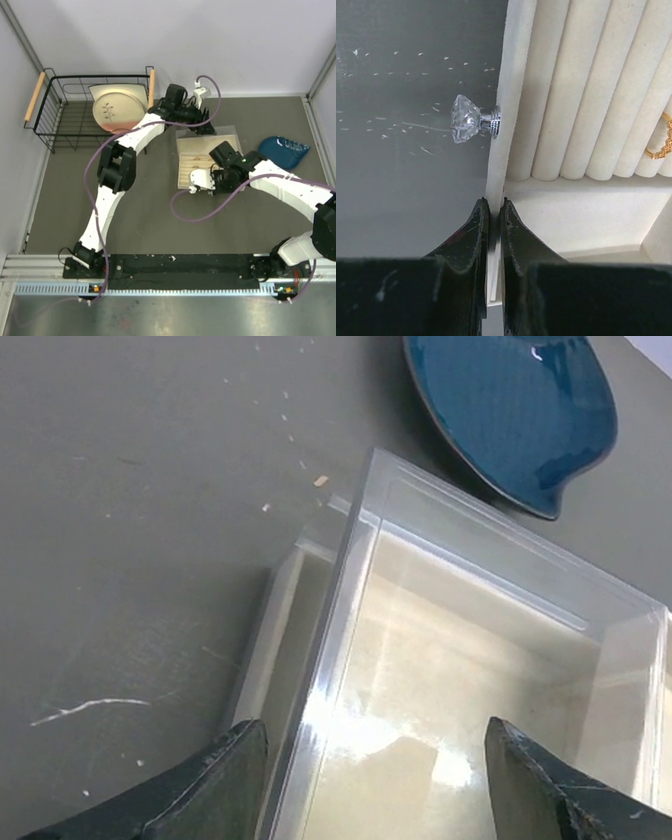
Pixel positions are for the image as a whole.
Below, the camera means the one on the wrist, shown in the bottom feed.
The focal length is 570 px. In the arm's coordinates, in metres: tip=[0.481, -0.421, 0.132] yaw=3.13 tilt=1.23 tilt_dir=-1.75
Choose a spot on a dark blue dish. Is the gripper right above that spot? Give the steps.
Dark blue dish: at (508, 387)
Where the gripper would land: (269, 779)
Gap right in the image ≈ 0.135 m
Gap up in the image ≈ 0.249 m
Image right, in the arm's axes = (cos(yaw), sin(yaw)) = (cos(3.13), sin(3.13)) = (-1.000, 0.012)
Image up, in the arm's axes = (-sin(yaw), cos(yaw)) = (-0.012, -1.000)
Move = gap right × image right + gap up × image up = 0.135 × (-1.000, 0.012) + 0.249 × (-0.012, -1.000) = (-0.138, -0.247) m
New position = tip + move = (0.481, -0.421) + (-0.138, -0.247) = (0.343, -0.668) m
Length of the move = √((-0.138)² + (-0.247)²) = 0.283 m
Lined up (within 0.02 m)? 0.283 ≥ 0.02, so no
